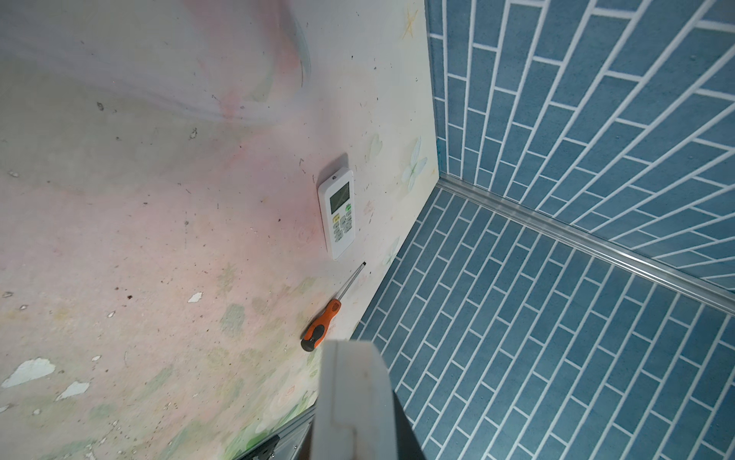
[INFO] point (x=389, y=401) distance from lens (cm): 6.2
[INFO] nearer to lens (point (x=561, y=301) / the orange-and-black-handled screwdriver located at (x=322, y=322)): orange-and-black-handled screwdriver located at (x=322, y=322)
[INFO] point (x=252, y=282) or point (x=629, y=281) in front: point (x=252, y=282)
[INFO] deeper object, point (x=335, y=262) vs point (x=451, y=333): point (x=451, y=333)
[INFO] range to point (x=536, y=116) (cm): 41.4
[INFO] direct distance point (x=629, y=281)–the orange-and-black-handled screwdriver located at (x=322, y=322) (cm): 71.2
